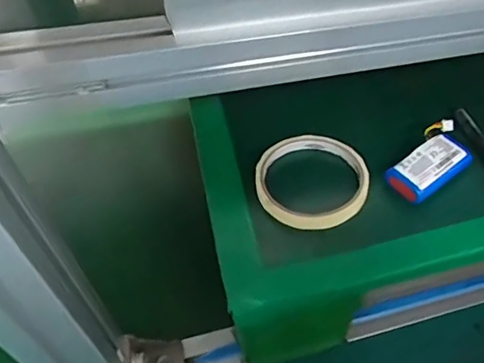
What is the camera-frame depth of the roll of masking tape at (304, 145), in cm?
38.0
